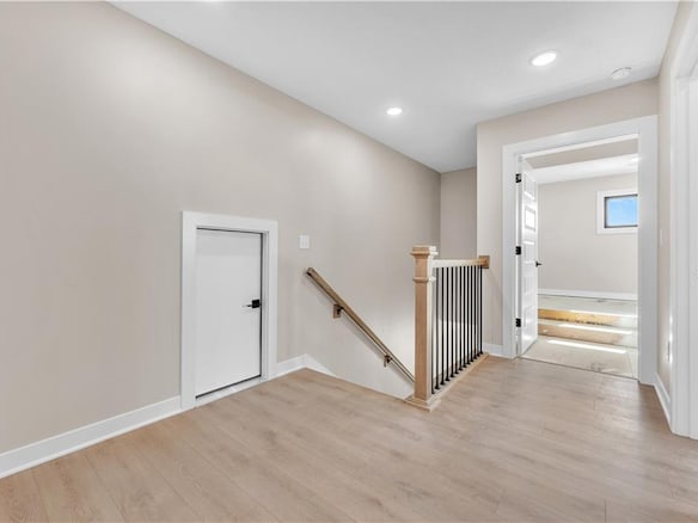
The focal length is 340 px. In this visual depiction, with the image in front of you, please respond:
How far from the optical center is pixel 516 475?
1.57 meters

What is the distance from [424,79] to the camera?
272 centimetres

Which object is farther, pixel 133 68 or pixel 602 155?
pixel 602 155

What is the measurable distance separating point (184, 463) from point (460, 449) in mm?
1419

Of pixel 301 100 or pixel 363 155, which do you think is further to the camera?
pixel 363 155

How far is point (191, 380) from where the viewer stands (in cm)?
229

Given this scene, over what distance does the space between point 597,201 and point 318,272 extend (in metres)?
5.88

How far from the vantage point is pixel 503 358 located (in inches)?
131

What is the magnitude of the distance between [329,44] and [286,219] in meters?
1.36

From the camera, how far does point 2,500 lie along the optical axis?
4.68ft

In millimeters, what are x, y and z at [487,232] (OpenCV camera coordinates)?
(1447, -309, 3544)

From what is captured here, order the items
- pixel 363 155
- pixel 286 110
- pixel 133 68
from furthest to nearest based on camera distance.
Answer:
1. pixel 363 155
2. pixel 286 110
3. pixel 133 68

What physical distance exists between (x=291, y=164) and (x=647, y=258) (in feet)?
9.86

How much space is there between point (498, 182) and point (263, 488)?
329cm

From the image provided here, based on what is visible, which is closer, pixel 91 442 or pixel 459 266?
pixel 91 442

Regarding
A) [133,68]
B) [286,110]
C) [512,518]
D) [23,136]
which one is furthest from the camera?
[286,110]

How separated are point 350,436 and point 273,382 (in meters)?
1.01

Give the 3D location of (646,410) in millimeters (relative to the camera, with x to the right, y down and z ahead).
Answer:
(1954, 979, 2234)

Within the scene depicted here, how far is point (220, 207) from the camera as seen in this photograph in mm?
2475

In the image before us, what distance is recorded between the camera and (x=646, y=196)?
2.66 metres

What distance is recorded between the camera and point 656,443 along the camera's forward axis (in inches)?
72.6

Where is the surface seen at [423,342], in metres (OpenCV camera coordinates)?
(0.51, 0.55, 2.30)

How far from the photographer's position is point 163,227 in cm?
217
